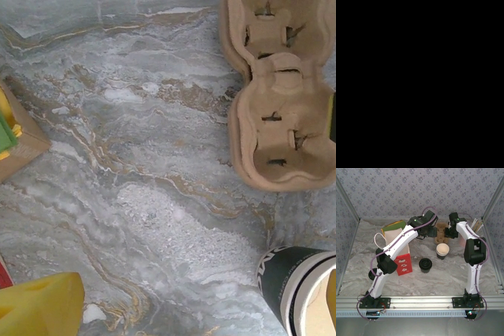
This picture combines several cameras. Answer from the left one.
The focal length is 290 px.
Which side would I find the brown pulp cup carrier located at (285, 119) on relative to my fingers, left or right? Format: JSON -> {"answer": "right"}
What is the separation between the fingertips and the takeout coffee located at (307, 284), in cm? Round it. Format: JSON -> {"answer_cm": 12}
